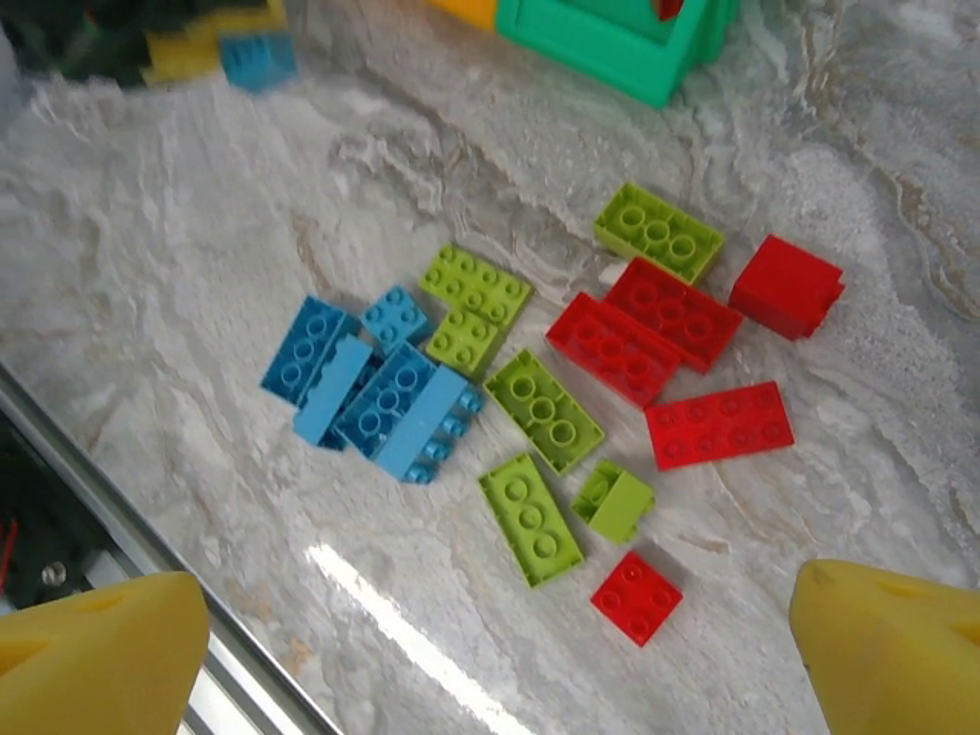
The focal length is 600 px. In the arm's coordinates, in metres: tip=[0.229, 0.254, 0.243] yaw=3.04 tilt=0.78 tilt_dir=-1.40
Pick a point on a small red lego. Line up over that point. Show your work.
Small red lego: pixel (634, 597)
Spot straight below the gripper: (612, 566)
Offset right in the image ~ 0.008 m
Offset up in the image ~ -0.014 m
Image right, in the arm's axes = (cos(yaw), sin(yaw)) = (cos(3.04), sin(3.04)) = (-0.995, 0.101)
Image up, in the arm's axes = (-sin(yaw), cos(yaw)) = (-0.101, -0.995)
Move = offset right * image right + offset up * image up = 0.008 * (-0.995, 0.101) + (-0.014) * (-0.101, -0.995) = (-0.007, 0.015) m
New position = tip + move = (0.229, 0.254) + (-0.007, 0.015) = (0.222, 0.269) m
Length of the move = sqrt((-0.007)**2 + 0.015**2) = 0.017 m
Lined up before moving (within 0.02 m)? 0.017 < 0.02, so yes
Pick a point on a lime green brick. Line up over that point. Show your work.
Lime green brick: pixel (637, 222)
Spot straight below the gripper: (612, 566)
Offset right in the image ~ 0.028 m
Offset up in the image ~ 0.180 m
Image right, in the arm's axes = (cos(yaw), sin(yaw)) = (cos(3.04), sin(3.04)) = (-0.995, 0.101)
Image up, in the arm's axes = (-sin(yaw), cos(yaw)) = (-0.101, -0.995)
Move = offset right * image right + offset up * image up = 0.028 * (-0.995, 0.101) + 0.180 * (-0.101, -0.995) = (-0.046, -0.176) m
New position = tip + move = (0.229, 0.254) + (-0.046, -0.176) = (0.183, 0.078) m
Length of the move = sqrt((-0.046)**2 + (-0.176)**2) = 0.182 m
Lined up before moving (within 0.02 m)? 0.182 >= 0.02, so no
